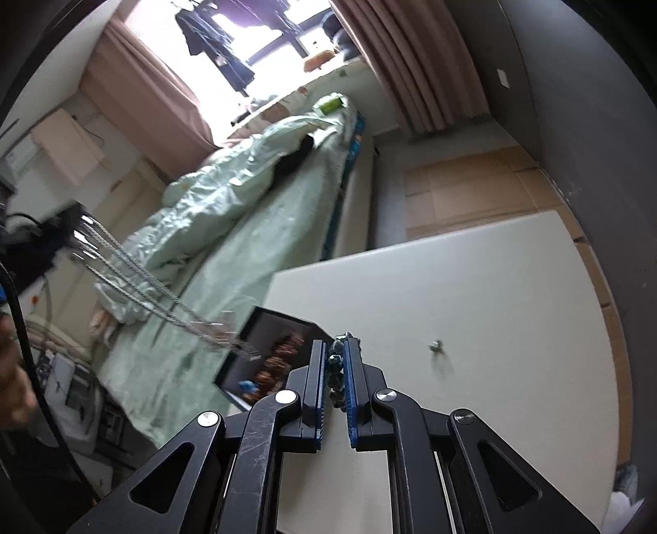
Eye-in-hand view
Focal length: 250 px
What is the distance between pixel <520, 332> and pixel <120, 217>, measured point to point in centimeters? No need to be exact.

Approx. 264 cm

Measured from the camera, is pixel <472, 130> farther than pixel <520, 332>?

Yep

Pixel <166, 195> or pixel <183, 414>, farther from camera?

Pixel <166, 195>

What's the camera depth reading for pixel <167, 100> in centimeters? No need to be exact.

Approx. 121 cm

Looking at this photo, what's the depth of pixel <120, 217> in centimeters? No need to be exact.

Approx. 165 cm

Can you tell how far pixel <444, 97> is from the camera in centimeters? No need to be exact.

Approx. 106 cm

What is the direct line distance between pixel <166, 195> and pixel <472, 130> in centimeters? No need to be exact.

Approx. 199 cm

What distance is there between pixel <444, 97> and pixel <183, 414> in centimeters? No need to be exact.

Approx. 174 cm

